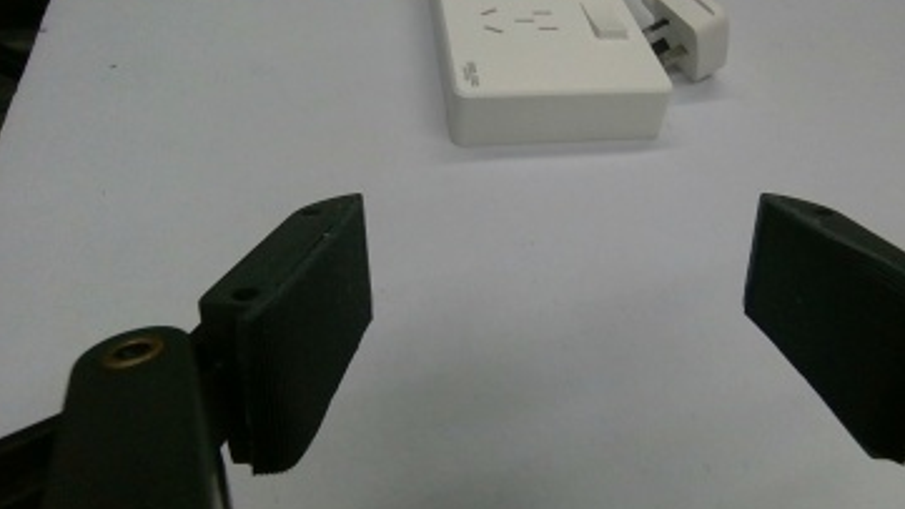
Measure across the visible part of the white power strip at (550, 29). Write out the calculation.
Actual size ~ 8.5 cm
Edges: (436, 34), (634, 26)
Apparent size = sqrt((634 - 436)**2 + (34 - 26)**2) = 198 px
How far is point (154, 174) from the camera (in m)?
0.19
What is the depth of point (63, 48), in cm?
22.4
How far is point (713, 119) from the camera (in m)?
0.24
